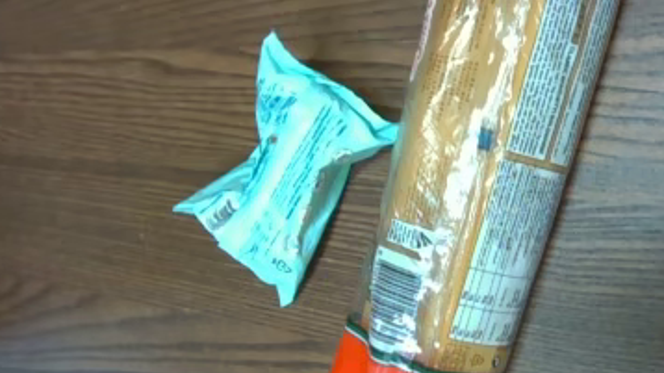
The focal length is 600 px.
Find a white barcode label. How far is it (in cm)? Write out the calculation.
Location: (399, 275)
Opposite edges: (394, 351), (398, 253)
Span in the image = sqrt((398 - 394)^2 + (351 - 253)^2) = 98 px
Real span ≈ 4.3 cm
Distance from the camera = focal length * real span / span in the image = 600 * 4.3 / 98 = 26.3 cm
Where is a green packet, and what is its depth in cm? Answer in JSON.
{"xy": [262, 208], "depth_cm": 31.1}
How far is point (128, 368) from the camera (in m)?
0.405
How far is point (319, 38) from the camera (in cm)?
32.9
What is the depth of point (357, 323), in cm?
28.7
